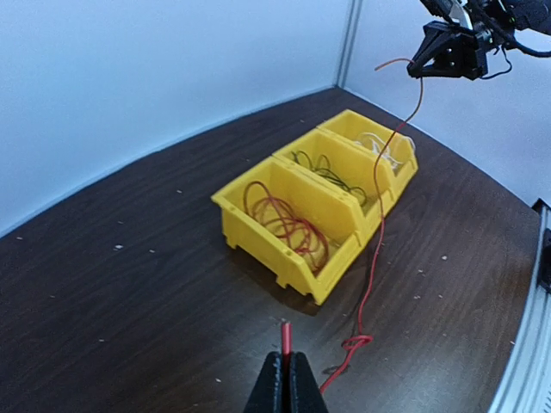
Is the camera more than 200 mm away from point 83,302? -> Yes
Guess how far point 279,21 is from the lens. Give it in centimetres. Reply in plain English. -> Point 279,21 appears at a camera distance of 57.1 cm.
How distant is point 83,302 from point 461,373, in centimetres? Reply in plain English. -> From point 461,373 to point 83,302 it is 50.9 cm.
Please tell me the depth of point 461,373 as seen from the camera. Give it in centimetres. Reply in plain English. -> Point 461,373 lies at roughly 29.2 cm from the camera.
